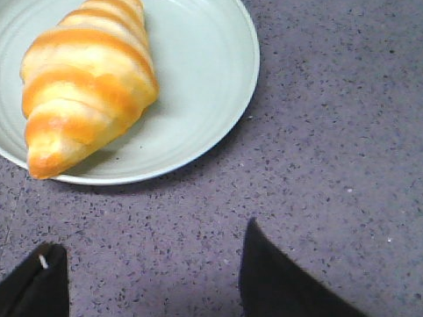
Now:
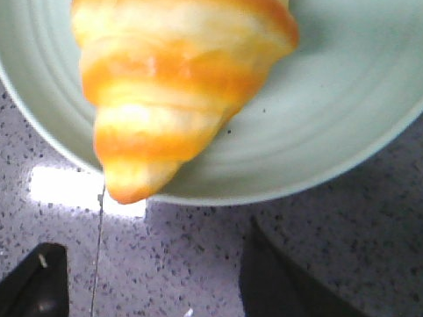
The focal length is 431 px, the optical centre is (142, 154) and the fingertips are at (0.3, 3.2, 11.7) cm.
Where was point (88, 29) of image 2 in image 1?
[33, 63]
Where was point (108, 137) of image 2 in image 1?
[36, 120]
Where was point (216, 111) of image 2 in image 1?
[108, 115]
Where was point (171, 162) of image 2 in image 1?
[77, 142]
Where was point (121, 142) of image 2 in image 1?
[45, 121]
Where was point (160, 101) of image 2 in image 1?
[75, 98]
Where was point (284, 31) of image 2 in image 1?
[149, 75]
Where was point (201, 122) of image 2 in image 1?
[99, 117]
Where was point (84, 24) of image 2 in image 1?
[31, 61]
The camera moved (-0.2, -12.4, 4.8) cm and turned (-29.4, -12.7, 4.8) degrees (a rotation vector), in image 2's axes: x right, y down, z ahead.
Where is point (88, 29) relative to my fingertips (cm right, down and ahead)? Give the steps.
Same point in image 1: (33, 63)
Lens distortion: small
Without the rotation = (33, 63) rotated by (29.4, 12.7, -4.8) degrees = (96, -206)
Parallax in y = -206 − 29 = -235 px
Pixels from centre = -206 − 154 = -360 px
Depth = (focal length × move down − pixels from centre × move ahead) / parallax = (431 × (-12.4) − (-360) × 4.8) / (-235) = (-5344.4 − (-1728)) / (-235) = -3616.4 / (-235) = 15.4 cm
Right of the camera = (x − centre x) × depth / focal length = (88 − 142) × 15.4 / 431 = -1.9 cm
Down from the camera = (y − centre y) × depth / focal length = (29 − 154) × 15.4 / 431 = -4.5 cm
From the fingertips = (right, down, depth) − fingertips = (-1.9, -4.5, 15.4) − (0.3, 3.2, 11.7) = (-2.2, -7.7, 3.7) cm
Between the fingers? no
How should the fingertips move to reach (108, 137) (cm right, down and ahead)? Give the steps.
Same point in image 1: (36, 120)
Lens distortion: small
Without the rotation = (36, 120) rotated by (29.4, 12.7, -4.8) degrees = (112, -123)
Parallax in y = -123 − 137 = -260 px
Pixels from centre = -123 − 154 = -277 px
Depth = (focal length × move down − pixels from centre × move ahead) / parallax = (431 × (-12.4) − (-277) × 4.8) / (-260) = (-5344.4 − (-1329.6)) / (-260) = -4014.8 / (-260) = 15.4 cm
Right of the camera = (x − centre x) × depth / focal length = (108 − 142) × 15.4 / 431 = -1.2 cm
Down from the camera = (y − centre y) × depth / focal length = (137 − 154) × 15.4 / 431 = -0.6 cm
From the fingertips = (right, down, depth) − fingertips = (-1.2, -0.6, 15.4) − (0.3, 3.2, 11.7) = (-1.5, -3.8, 3.7) cm
Between the fingers? no
